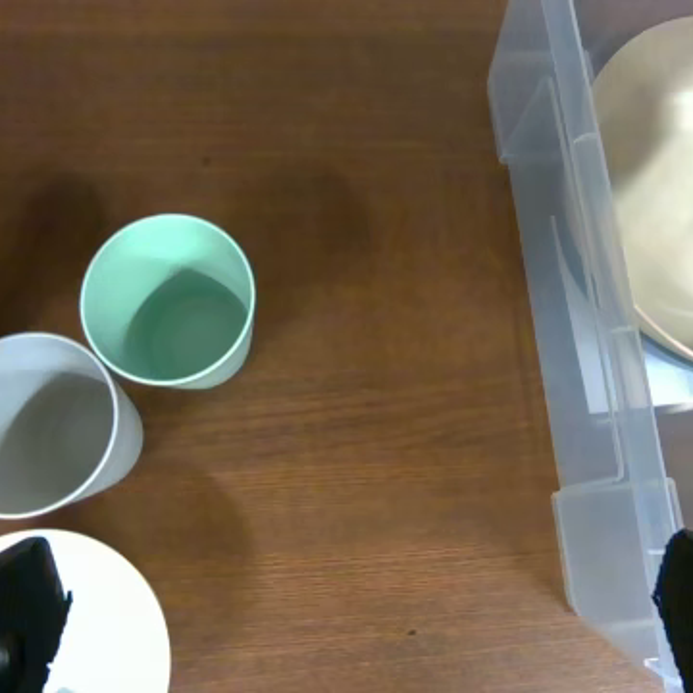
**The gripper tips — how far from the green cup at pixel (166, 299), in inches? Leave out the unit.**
11.1

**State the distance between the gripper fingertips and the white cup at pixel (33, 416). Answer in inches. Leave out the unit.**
11.3

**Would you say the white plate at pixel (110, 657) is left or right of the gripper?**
left

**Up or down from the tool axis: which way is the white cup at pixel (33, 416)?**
down

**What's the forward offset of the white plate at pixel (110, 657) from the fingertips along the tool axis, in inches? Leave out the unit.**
5.4

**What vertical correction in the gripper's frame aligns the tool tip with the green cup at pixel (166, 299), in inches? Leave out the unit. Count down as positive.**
2.2

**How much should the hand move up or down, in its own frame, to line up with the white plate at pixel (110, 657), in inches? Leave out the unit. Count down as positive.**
7.8

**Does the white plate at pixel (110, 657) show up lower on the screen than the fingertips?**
yes

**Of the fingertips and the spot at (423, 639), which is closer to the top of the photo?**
the fingertips

